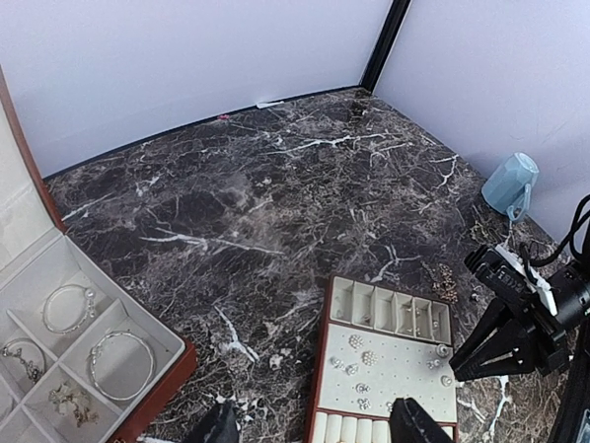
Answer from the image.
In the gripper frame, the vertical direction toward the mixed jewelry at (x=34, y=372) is down.
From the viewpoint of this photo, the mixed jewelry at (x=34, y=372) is 226 mm away.
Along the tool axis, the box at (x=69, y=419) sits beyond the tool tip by 68 mm.
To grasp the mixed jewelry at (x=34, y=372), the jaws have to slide left.
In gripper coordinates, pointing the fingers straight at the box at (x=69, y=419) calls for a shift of 210 mm left and 144 mm down.
